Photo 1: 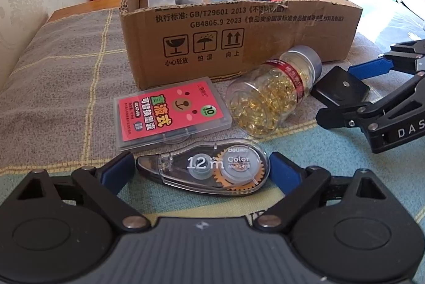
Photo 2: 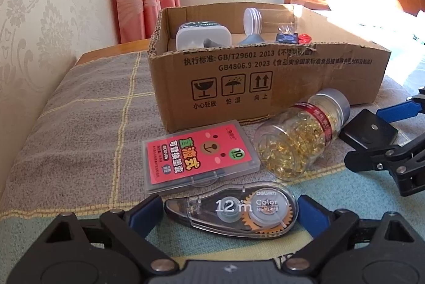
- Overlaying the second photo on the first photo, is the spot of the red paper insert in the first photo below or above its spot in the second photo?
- Above.
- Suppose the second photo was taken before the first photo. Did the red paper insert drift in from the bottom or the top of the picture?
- The bottom.
